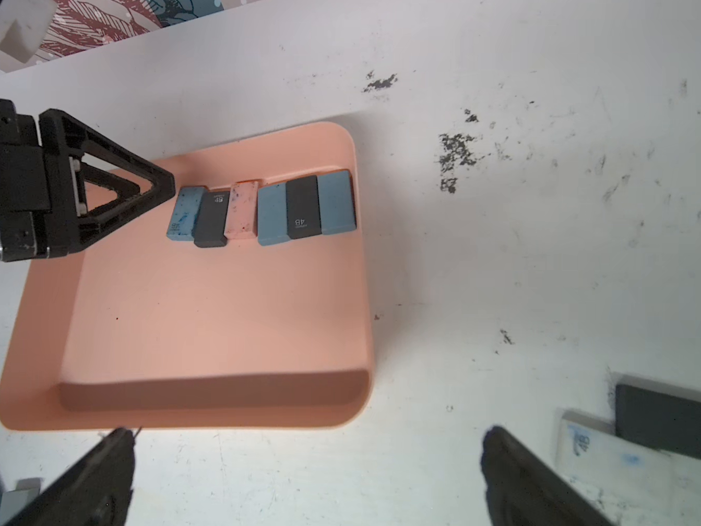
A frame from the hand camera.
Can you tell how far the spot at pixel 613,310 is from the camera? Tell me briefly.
It's 22.4 centimetres away.
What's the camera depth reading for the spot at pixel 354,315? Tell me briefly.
The camera is 24.4 centimetres from the spot at pixel 354,315.
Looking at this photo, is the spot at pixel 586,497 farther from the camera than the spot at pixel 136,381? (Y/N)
N
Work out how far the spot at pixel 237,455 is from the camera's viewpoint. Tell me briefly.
Estimated at 23.0 centimetres.
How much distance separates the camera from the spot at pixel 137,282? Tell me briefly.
About 28.0 centimetres from the camera.
